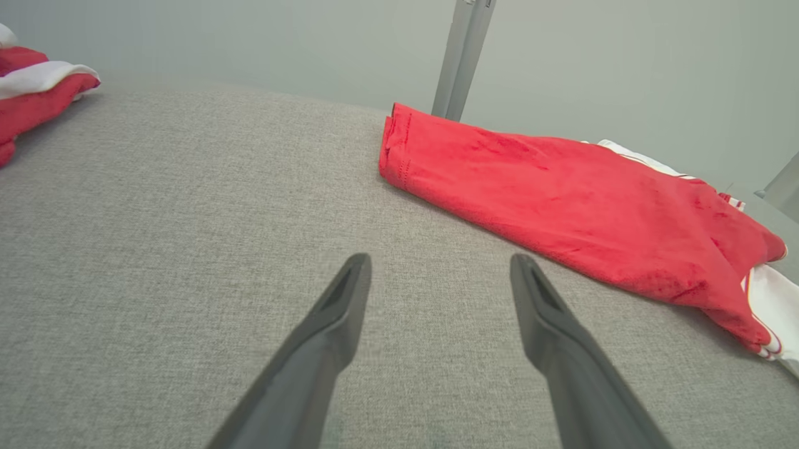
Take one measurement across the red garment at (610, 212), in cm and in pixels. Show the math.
True size ≈ 31.7 cm
Opposite edges: (392, 112), (746, 275)
Size in the image = √((746 − 392)² + (275 − 112)²) = 390 px
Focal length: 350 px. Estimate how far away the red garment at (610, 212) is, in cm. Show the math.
Distance = focal length × true size ÷ size in the image = 350 × 31.7 ÷ 390 = 28.4 cm
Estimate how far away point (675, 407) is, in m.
0.193
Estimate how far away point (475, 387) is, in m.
0.173
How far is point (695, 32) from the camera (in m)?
0.677
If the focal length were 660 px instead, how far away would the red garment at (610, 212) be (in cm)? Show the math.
Distance = focal length × true size ÷ size in the image = 660 × 31.7 ÷ 390 = 53.6 cm
